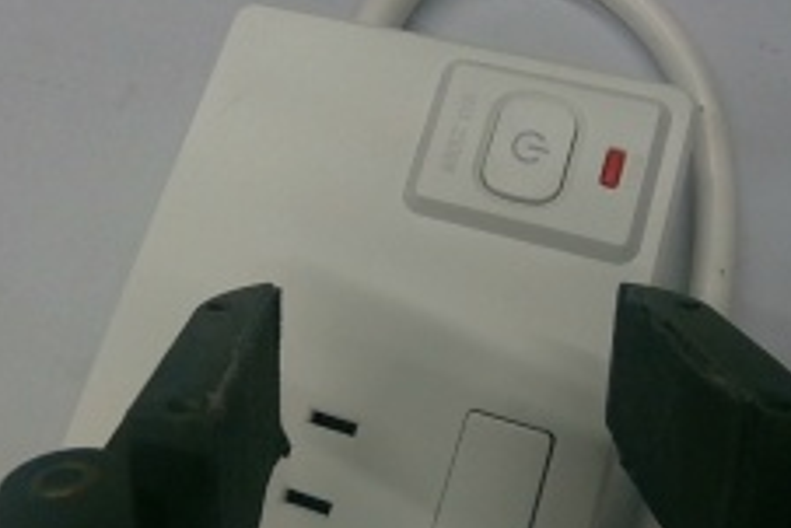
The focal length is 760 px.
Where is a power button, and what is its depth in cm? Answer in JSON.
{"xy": [533, 134], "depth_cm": 12.5}
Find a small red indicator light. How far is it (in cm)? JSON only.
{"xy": [614, 159], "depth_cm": 12.2}
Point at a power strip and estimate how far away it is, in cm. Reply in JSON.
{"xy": [425, 180], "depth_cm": 12.7}
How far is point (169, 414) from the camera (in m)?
0.07
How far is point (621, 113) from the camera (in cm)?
12.4
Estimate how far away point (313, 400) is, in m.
0.12
